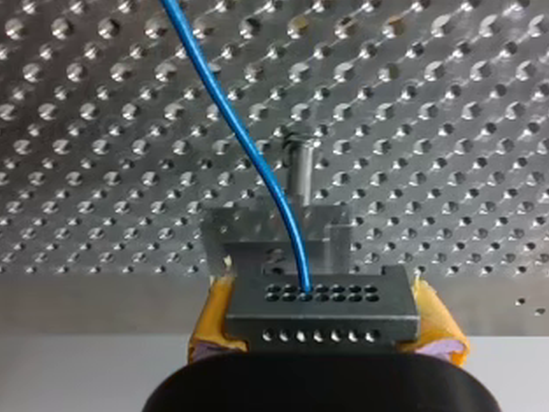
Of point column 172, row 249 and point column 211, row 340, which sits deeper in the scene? point column 172, row 249
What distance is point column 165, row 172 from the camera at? 0.283 metres
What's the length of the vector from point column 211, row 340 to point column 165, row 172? 0.181 metres
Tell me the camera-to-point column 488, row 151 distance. 0.258 metres
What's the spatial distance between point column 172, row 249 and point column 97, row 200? 0.051 metres
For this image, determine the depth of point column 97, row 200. 0.299 metres
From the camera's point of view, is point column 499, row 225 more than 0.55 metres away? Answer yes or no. no
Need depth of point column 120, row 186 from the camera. 0.291 metres
